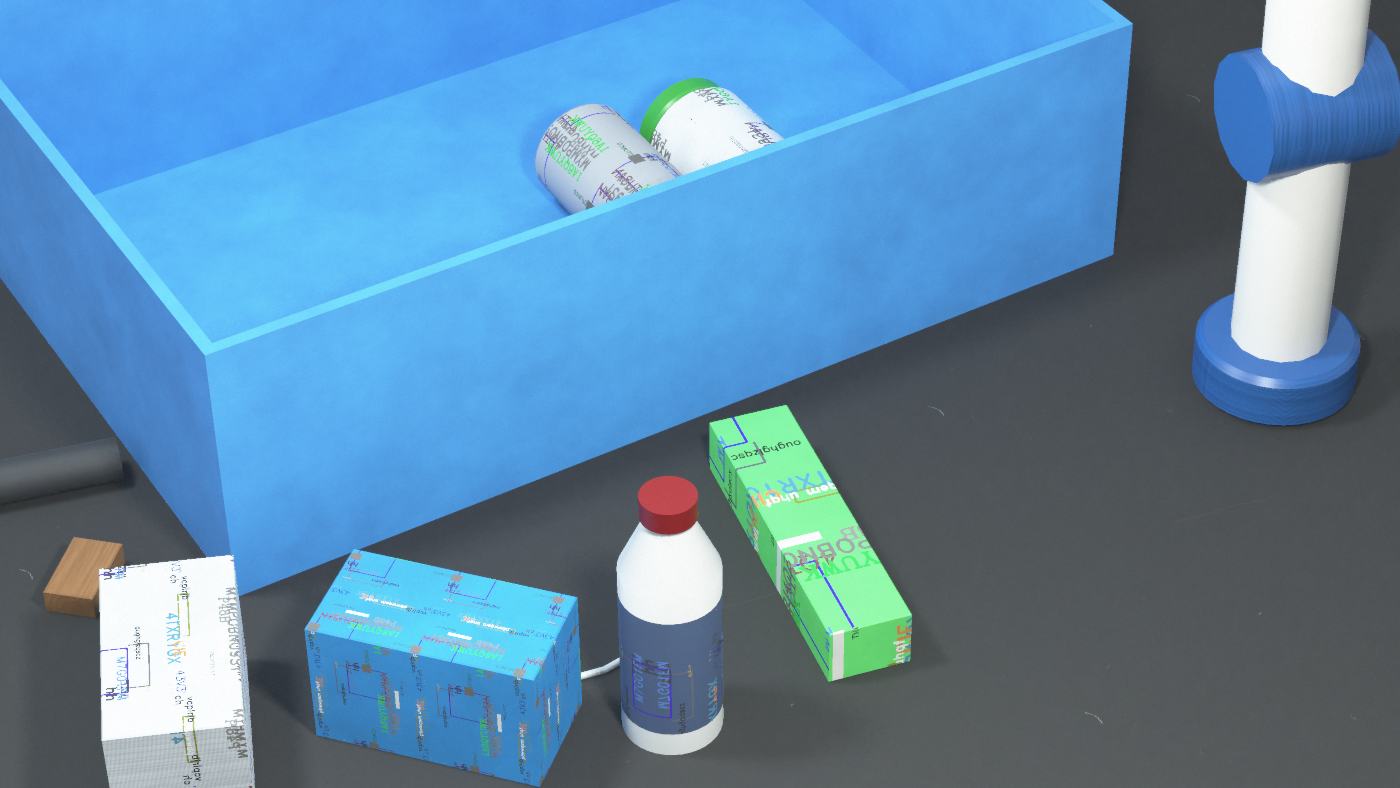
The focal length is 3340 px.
Pick the farther one: the box at <445, 666> or the spot at pixel <414, 255>. spot at pixel <414, 255>
Distance of the block at <81, 576> from the lens, in metres? 1.84
how far away is the spot at pixel <593, 112> from the camera in this shot
In metres, please. 2.09
How far from the camera would you say the spot at pixel <154, 729> is, in metres? 1.66
is the spot at pixel <408, 722> nearer to camera compared to the spot at pixel <1207, 128>
True or false? True
Depth estimate for the spot at pixel <1203, 335>, please. In metres, please. 1.96
depth of the spot at pixel <841, 101>
In metres, please. 2.21
